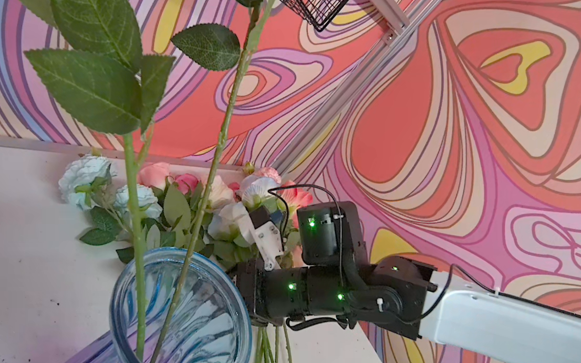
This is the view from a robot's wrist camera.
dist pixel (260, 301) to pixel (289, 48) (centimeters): 47.2
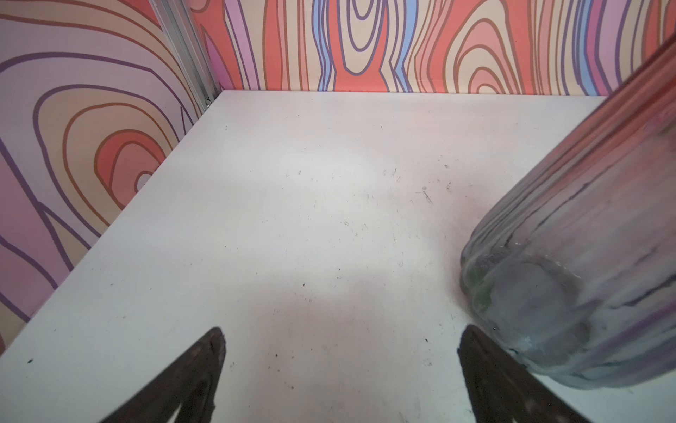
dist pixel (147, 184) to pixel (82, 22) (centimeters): 17.2
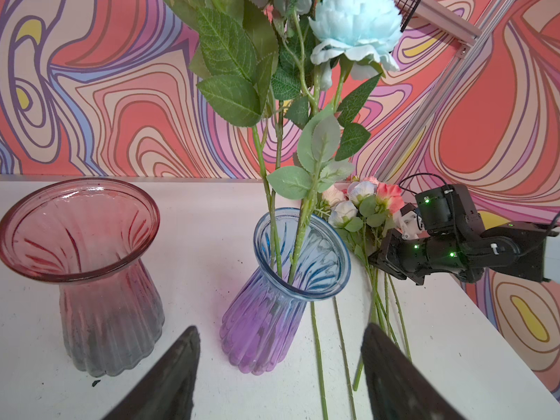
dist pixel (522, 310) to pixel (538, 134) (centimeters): 38.4
